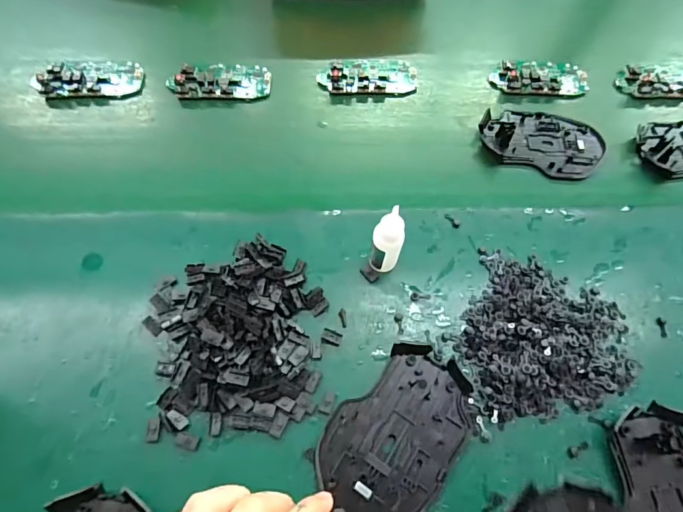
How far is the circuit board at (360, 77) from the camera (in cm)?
44.5
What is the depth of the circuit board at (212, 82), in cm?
43.2
